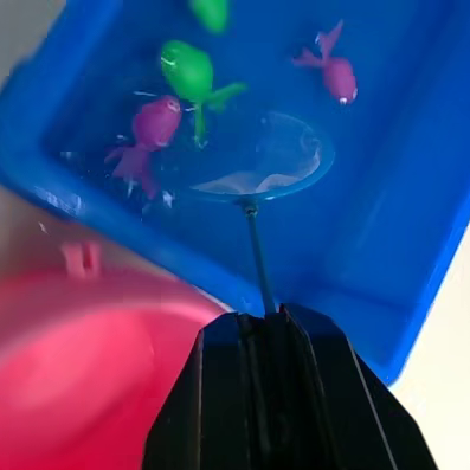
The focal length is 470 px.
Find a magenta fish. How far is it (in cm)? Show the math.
Position in the image: (155, 122)
Endpoints: (127, 182), (176, 99)
Size in pixels = √((176 − 127)² + (182 − 99)²) = 96 px
Physical size ≈ 3.8 cm
Depth = focal length × physical size / size in pixels = 470 × 3.8 / 96 = 18.6 cm
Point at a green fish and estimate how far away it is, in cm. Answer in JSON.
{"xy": [191, 72], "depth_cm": 18.0}
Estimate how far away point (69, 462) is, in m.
0.194
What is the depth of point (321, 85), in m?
0.232
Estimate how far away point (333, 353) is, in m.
0.069
